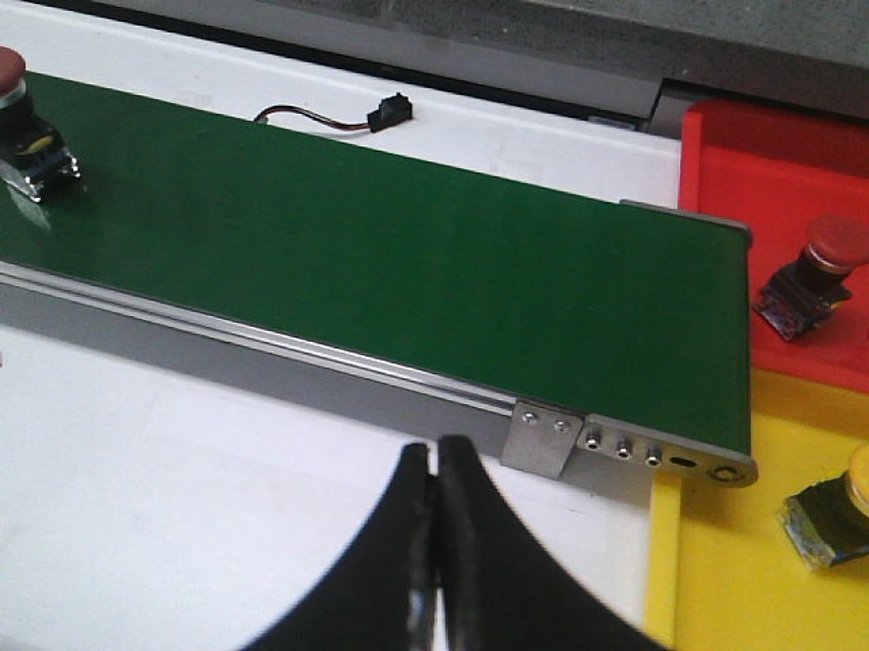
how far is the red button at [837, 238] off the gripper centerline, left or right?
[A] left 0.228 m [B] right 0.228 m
B

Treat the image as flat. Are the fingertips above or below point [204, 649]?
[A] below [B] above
B

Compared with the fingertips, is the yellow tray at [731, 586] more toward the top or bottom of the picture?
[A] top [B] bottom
B

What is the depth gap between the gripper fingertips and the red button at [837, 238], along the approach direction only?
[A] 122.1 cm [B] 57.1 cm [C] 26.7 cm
C

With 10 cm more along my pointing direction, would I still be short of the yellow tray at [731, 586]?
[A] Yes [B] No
A

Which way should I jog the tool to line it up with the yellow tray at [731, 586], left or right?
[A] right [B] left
A

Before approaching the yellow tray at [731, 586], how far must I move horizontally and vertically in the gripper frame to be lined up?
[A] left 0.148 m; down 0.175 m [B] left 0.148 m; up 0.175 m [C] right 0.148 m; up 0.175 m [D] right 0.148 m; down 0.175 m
D

